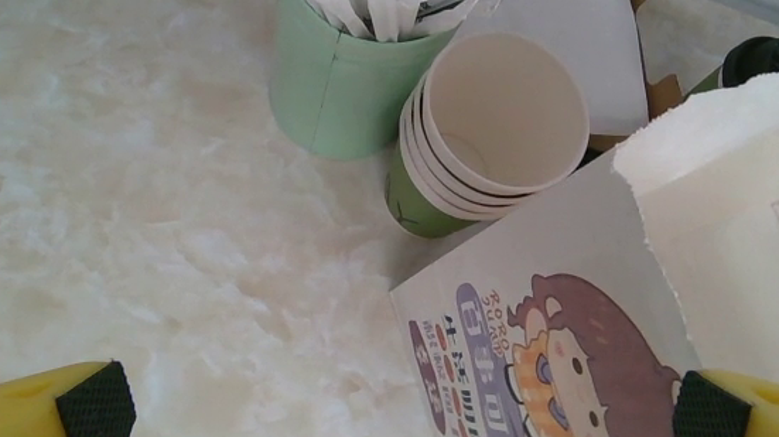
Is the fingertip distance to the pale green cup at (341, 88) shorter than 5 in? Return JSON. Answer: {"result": false}
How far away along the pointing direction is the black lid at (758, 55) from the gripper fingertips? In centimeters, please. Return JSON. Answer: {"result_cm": 32.0}
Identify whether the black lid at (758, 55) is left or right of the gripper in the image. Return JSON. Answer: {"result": "right"}
